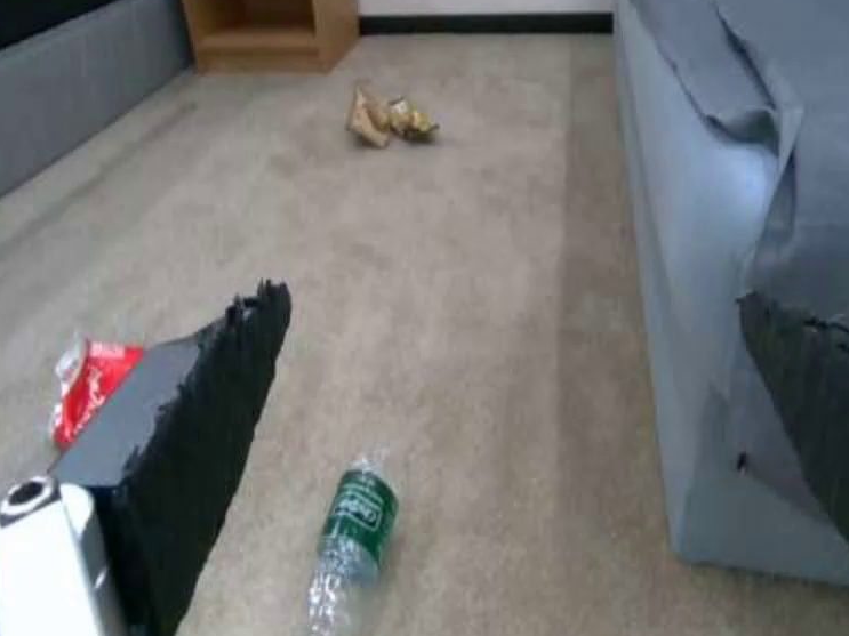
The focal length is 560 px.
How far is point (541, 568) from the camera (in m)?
0.529
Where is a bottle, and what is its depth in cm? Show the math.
Pixel: (363, 512)
Edge pixels: (317, 559), (379, 577)
Apparent size = √((379 - 317)² + (577 - 559)²) = 65 px
Actual size ≈ 5.6 cm
Distance = focal length · actual size / apparent size = 560 · 5.6 / 65 = 48.2 cm
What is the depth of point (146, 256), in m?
0.947
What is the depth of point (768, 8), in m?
0.544
